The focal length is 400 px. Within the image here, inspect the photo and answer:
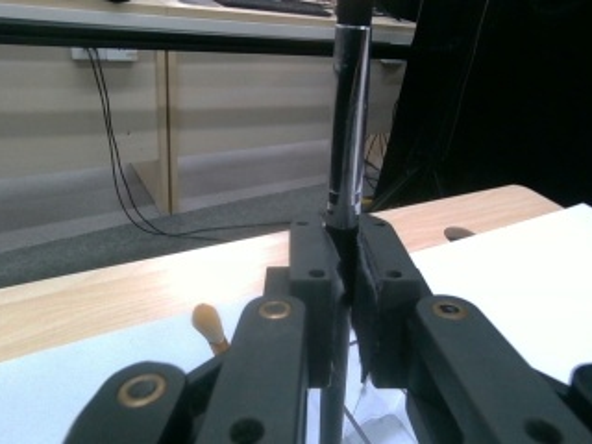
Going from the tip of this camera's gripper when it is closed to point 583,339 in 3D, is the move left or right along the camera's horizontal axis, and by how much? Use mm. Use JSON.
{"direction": "right", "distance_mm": 254}

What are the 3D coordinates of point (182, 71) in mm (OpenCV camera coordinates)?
(-374, -496, 1318)

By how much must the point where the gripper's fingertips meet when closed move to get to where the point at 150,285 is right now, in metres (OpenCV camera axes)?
(-0.144, 0.051, 0.256)

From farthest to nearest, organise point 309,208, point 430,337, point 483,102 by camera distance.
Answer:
point 309,208 → point 483,102 → point 430,337

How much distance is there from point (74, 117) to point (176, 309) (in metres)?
1.082

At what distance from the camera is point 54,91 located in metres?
1.129

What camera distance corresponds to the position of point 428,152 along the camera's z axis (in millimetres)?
1565

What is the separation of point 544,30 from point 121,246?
156.0 centimetres

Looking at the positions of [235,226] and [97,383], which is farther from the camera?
[235,226]

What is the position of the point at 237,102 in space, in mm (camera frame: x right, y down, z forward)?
(-218, -446, 1501)

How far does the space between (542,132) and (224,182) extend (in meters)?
1.211

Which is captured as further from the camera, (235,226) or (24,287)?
(235,226)

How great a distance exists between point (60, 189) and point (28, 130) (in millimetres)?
316

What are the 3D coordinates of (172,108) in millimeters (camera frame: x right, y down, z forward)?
(-421, -389, 1372)

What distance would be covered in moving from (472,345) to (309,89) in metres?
1.689

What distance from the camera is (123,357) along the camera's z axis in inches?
10.88

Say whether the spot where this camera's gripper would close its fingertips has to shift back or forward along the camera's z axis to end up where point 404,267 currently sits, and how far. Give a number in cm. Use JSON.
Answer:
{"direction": "back", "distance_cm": 3.1}

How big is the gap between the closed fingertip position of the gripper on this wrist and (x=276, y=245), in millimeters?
335

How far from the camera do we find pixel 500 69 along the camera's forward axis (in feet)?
4.495

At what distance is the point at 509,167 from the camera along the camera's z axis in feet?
4.604

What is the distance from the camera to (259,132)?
5.357 ft

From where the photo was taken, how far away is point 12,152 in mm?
1156

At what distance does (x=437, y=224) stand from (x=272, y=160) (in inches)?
54.34

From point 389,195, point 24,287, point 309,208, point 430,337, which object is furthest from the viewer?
point 309,208

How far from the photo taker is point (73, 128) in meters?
1.209

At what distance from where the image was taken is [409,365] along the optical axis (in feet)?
0.256

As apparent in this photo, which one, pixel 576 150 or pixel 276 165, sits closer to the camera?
pixel 576 150
